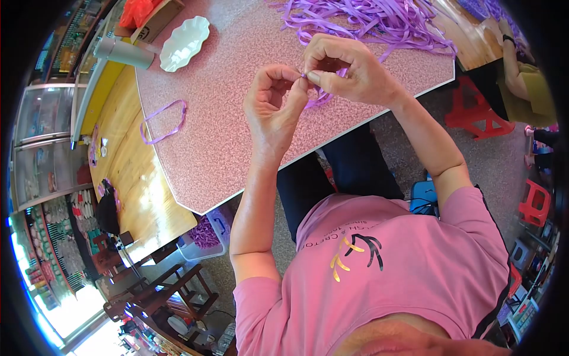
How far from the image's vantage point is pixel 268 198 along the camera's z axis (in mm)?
288

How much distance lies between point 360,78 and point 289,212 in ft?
1.536

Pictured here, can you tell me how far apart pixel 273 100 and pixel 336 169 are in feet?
0.991

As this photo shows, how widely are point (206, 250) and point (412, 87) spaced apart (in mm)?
1446

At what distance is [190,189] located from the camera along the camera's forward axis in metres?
0.420

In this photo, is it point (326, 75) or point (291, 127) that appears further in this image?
point (291, 127)

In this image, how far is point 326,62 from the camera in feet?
0.640

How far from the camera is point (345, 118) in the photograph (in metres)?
0.314

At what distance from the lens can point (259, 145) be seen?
0.222 meters

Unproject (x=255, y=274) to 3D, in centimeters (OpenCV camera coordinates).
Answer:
(-5.4, 15.1, 27.9)

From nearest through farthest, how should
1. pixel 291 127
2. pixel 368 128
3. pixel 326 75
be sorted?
1. pixel 326 75
2. pixel 291 127
3. pixel 368 128

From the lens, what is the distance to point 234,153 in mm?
375

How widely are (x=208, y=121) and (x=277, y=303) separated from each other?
1.269 feet

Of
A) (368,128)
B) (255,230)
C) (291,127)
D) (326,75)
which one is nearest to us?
(326,75)

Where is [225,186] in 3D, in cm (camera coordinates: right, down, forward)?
(-13.8, 0.3, 39.4)

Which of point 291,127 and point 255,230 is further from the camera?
point 255,230

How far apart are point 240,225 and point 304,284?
150 millimetres

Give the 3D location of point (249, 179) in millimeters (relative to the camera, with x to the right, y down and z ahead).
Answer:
(-54, -8, 262)

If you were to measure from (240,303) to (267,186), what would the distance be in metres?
0.192

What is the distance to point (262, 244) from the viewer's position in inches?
12.65

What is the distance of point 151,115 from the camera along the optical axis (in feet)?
1.344

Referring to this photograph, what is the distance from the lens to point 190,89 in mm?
368
